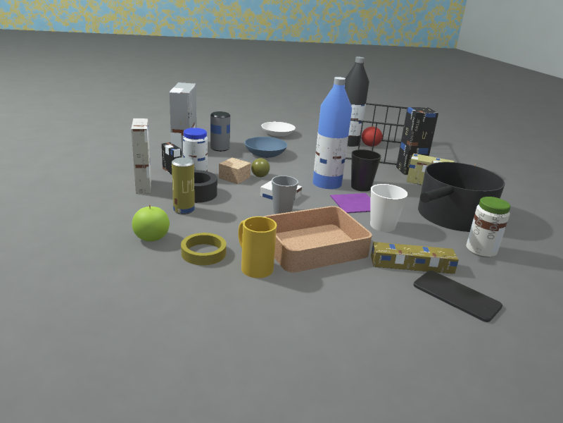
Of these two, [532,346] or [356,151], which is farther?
[356,151]

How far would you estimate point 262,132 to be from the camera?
184.9cm

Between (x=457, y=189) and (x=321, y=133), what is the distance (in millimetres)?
399

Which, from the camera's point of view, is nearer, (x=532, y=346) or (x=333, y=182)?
(x=532, y=346)

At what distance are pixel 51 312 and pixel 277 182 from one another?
0.616 metres

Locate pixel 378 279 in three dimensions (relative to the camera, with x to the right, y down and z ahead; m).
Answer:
(0.202, 0.142, 1.000)

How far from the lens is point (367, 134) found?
175.6 cm

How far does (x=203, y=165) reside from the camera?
1379mm

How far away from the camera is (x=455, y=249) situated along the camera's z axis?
3.734 feet

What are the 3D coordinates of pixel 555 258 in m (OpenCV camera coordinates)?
(0.648, 0.111, 1.132)

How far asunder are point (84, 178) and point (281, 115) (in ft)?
3.231

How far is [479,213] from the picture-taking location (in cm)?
108.4

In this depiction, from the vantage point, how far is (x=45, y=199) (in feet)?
4.004

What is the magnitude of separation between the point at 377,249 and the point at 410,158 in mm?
588

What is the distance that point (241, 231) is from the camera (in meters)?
1.016

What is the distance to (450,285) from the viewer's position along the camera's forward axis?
98.3 cm

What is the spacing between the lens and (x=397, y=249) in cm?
104.3

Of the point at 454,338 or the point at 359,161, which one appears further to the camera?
the point at 359,161

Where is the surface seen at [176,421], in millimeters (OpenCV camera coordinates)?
(-144, 286, 655)

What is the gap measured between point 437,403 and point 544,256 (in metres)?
0.600

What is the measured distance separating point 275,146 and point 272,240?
769mm

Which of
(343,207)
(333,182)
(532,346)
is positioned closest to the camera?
(532,346)

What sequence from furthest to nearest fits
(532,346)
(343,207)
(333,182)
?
(333,182) > (343,207) > (532,346)
